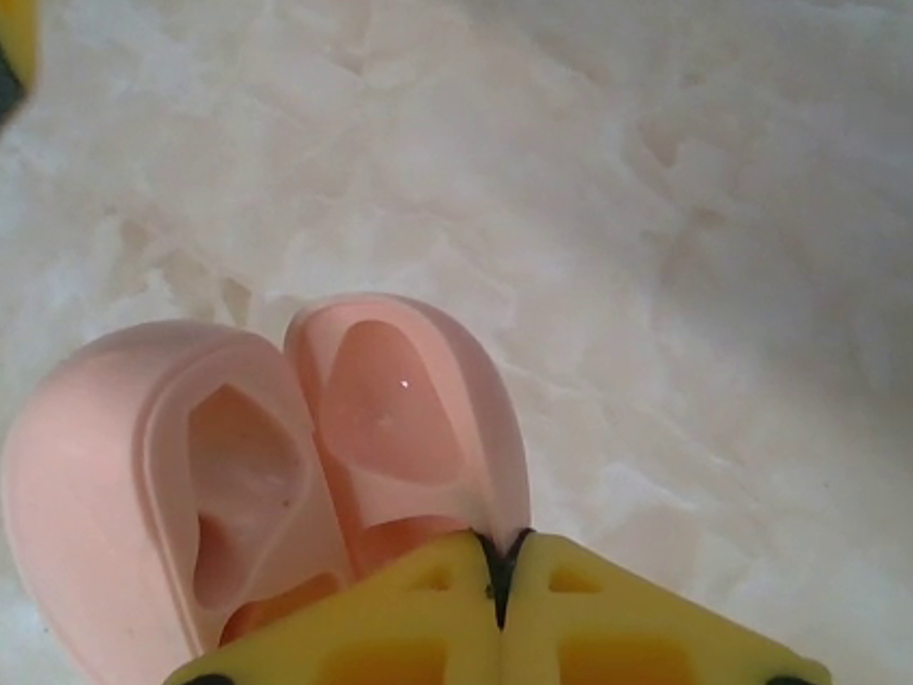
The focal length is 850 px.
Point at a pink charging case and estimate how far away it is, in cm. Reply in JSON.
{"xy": [205, 481], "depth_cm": 8.0}
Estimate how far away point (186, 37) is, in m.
0.241
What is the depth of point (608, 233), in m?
0.207
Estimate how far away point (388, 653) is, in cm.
7.0
